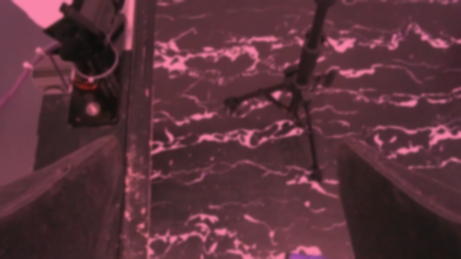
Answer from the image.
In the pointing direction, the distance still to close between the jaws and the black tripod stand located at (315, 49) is 8.3 in.
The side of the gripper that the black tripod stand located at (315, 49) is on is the right.
